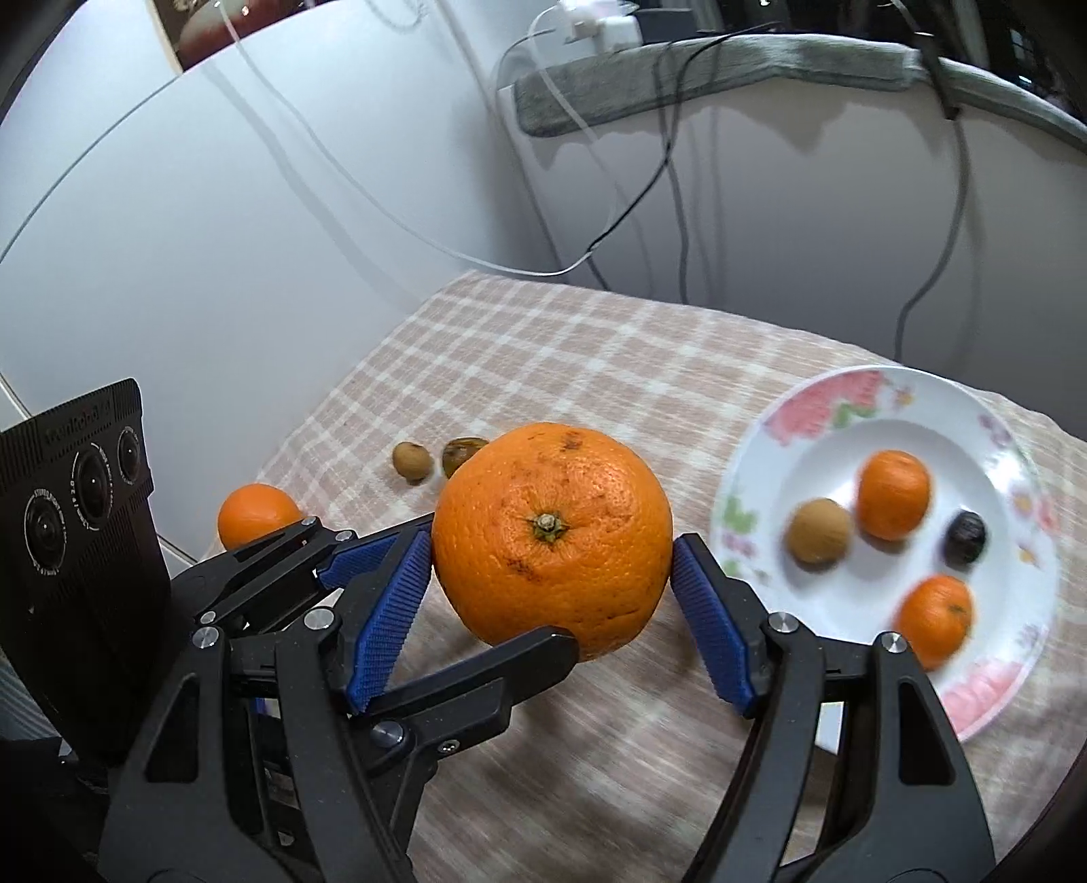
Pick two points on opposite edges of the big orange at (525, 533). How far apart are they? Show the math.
Real span ≈ 6.7 cm
Edges: (434, 518), (670, 559)
Apparent span = √((670 − 434)² + (559 − 518)²) = 240 px
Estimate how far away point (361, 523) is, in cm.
26.2
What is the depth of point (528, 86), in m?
0.355
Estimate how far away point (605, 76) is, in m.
0.301
